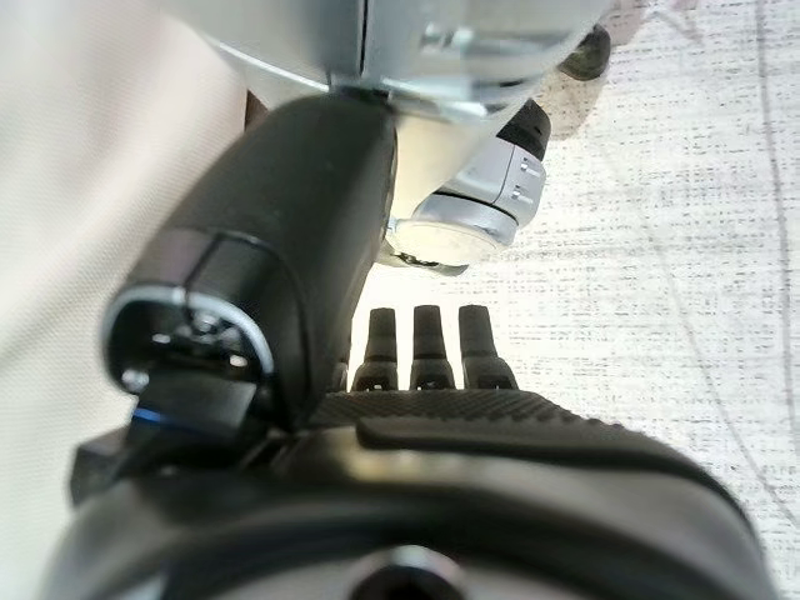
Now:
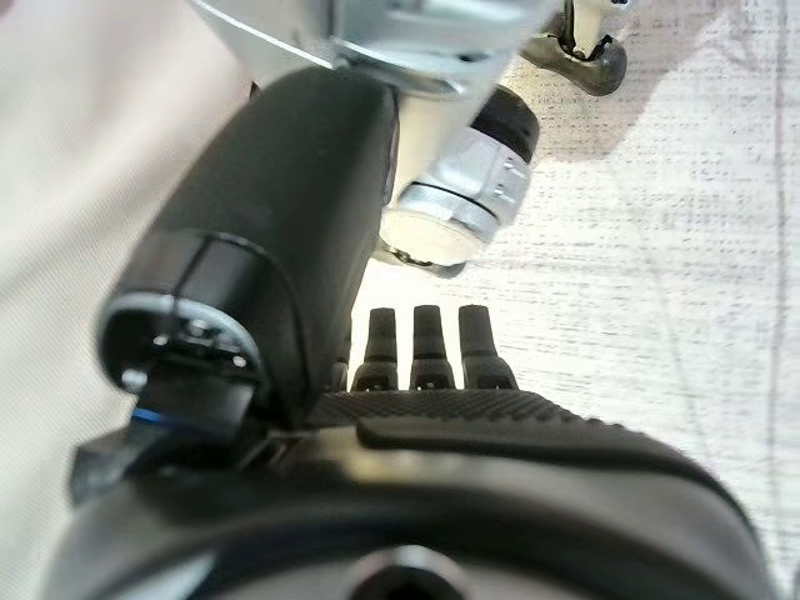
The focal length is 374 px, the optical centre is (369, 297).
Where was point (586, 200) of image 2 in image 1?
[584, 185]
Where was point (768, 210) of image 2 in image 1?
[762, 178]
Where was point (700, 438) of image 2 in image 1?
[718, 406]
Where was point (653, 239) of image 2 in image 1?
[653, 217]
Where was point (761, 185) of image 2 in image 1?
[753, 154]
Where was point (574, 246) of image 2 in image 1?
[577, 232]
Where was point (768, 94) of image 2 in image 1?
[751, 65]
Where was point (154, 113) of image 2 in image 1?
[155, 142]
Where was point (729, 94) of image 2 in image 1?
[713, 68]
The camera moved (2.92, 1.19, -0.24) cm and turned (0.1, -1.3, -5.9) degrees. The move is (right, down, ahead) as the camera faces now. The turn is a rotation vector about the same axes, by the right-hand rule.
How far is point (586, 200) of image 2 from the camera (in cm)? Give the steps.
Match in image 1: (584, 185)
Lens distortion: small
Without the rotation = (584, 185) rotated by (-0.1, 1.3, 5.9) degrees = (606, 208)
Disparity in x = 606 - 586 = 20 px
Pixels from centre = 606 - 369 = 237 px
Depth = (focal length * move right - pixels from centre * move ahead) / disparity = (374 * 2.92 - 237 * (-0.24)) / 20 = (1092.08 - (-56.88)) / 20 = 1148.96 / 20 = 57.4 cm
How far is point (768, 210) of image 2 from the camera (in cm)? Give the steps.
Match in image 1: (762, 178)
Lens distortion: small
Without the rotation = (762, 178) rotated by (-0.1, 1.3, 5.9) degrees = (791, 218)
Disparity in x = 791 - 768 = 23 px
Pixels from centre = 791 - 369 = 422 px
Depth = (focal length * move right - pixels from centre * move ahead) / disparity = (374 * 2.92 - 422 * (-0.24)) / 23 = (1092.08 - (-101.28)) / 23 = 1193.36 / 23 = 51.9 cm
